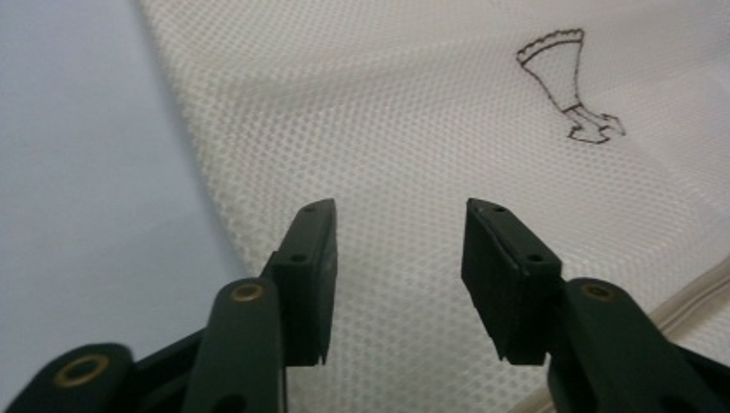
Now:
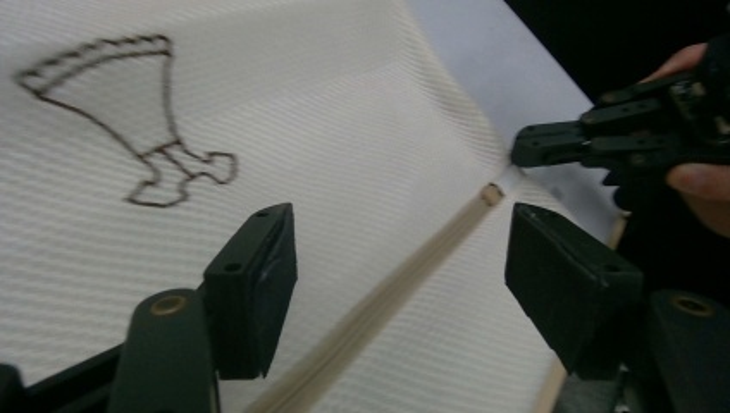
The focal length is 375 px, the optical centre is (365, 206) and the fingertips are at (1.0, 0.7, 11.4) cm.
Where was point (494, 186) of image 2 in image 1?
out of view
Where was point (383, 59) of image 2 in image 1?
[710, 52]
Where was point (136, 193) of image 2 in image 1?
[572, 133]
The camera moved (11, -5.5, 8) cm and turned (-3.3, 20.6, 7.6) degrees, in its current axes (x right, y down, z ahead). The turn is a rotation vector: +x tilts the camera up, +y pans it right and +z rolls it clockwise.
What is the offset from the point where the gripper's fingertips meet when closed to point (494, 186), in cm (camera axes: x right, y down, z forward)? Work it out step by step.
Match in image 1: out of view, so can't triangulate
Estimated depth ≈ 25.2 cm
Right of the camera = (x − centre x) × depth / focal length = (494 − 365) × 25.2 / 375 = 8.7 cm
Down from the camera = (y − centre y) × depth / focal length = (186 − 206) × 25.2 / 375 = -1.3 cm
From the fingertips = (right, down, depth) − fingertips = (8.7, -1.3, 25.2) − (1.0, 0.7, 11.4) = (7.7, -2.0, 13.8) cm
Between the fingers? no
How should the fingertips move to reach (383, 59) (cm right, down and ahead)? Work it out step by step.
Match in image 1: (710, 52)
Lens distortion: small
Corrected for the turn = (710, 52) rotated by (3.3, -20.6, -7.6) degrees = (503, 32)
Parallax in x = 503 − 383 = 120 px
Pixels from centre = 503 − 365 = 138 px
Depth = (focal length × move right − pixels from centre × move ahead) / parallax = (375 × 11 − 138 × 8) / 120 = (4125 − 1104) / 120 = 3021 / 120 = 25.2 cm
Right of the camera = (x − centre x) × depth / focal length = (383 − 365) × 25.2 / 375 = 1.2 cm
Down from the camera = (y − centre y) × depth / focal length = (59 − 206) × 25.2 / 375 = -9.9 cm
From the fingertips = (right, down, depth) − fingertips = (1.2, -9.9, 25.2) − (1.0, 0.7, 11.4) = (0.2, -10.6, 13.8) cm
Between the fingers? no
